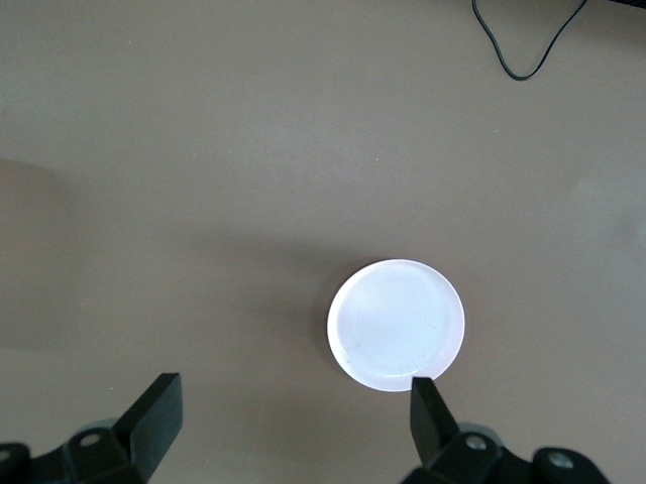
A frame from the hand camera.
So how far is the spot at 513,357 from the spot at 614,358?
(a) 8.8 centimeters
(b) 14.6 centimeters
(c) 5.3 centimeters
(d) 3.2 centimeters
Answer: b
Depth to the spot at 614,358, please.
(a) 86.1 centimeters
(b) 55.2 centimeters
(c) 35.3 centimeters
(d) 134.5 centimeters
Answer: b
What's the length of the vector from the spot at 402,86 to the spot at 314,408?
(a) 8.8 centimeters
(b) 45.9 centimeters
(c) 15.2 centimeters
(d) 26.4 centimeters
Answer: b
how far away is the spot at 373,25 from the camera in this shot
(a) 23.3 centimeters
(b) 104.8 centimeters
(c) 49.4 centimeters
Answer: c
What is the depth value of the spot at 365,174?
(a) 29.8 centimeters
(b) 51.7 centimeters
(c) 89.8 centimeters
Answer: b
How far does the camera sit from the spot at 314,408?
(a) 55.8 centimeters
(b) 251.5 centimeters
(c) 26.3 centimeters
(d) 118.5 centimeters
Answer: a
Measure the spot at 373,25 to the spot at 365,174, straight line.
(a) 29.1 centimeters
(b) 18.9 centimeters
Answer: b
I want to know how far the spot at 402,86 is from the camera.
(a) 25.2 centimeters
(b) 50.3 centimeters
Answer: b
